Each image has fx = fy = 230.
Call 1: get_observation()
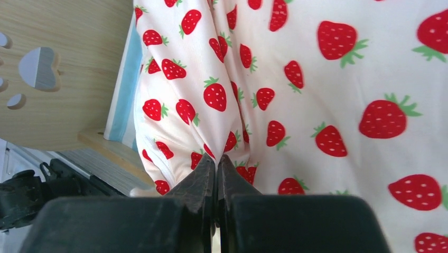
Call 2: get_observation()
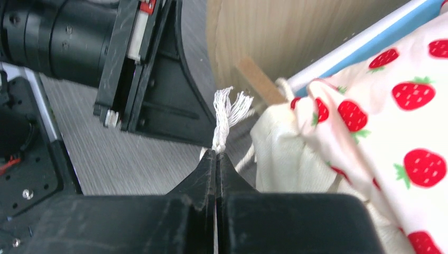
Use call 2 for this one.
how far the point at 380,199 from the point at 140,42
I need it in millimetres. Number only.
159
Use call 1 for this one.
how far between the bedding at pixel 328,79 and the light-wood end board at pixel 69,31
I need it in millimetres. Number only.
278
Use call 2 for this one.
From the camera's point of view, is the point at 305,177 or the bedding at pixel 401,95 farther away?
point at 305,177
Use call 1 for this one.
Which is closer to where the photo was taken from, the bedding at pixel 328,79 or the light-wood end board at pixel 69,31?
bedding
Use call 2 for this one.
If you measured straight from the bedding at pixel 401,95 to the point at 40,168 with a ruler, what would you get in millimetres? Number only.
361
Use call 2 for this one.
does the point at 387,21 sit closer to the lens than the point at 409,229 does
no
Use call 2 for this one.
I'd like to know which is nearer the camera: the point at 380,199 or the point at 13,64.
point at 380,199
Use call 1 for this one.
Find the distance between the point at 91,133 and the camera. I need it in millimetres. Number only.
318
